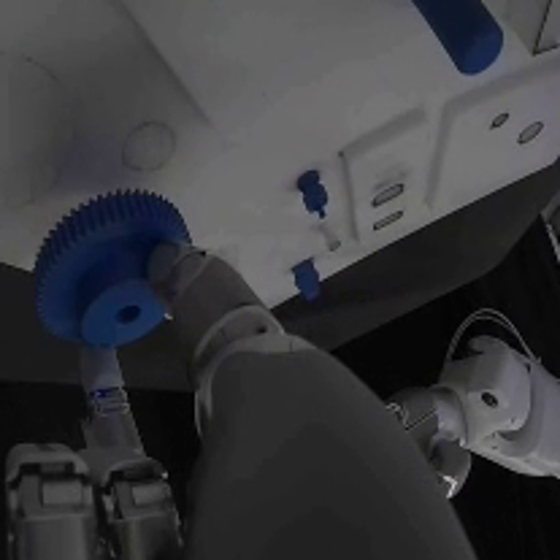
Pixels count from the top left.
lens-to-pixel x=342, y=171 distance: 22 cm
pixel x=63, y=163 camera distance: 13 cm
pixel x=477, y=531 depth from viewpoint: 103 cm
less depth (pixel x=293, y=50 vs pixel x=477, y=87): Pixel x=293, y=50
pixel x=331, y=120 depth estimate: 18 cm
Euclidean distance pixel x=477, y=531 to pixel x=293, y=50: 133 cm
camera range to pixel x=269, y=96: 14 cm
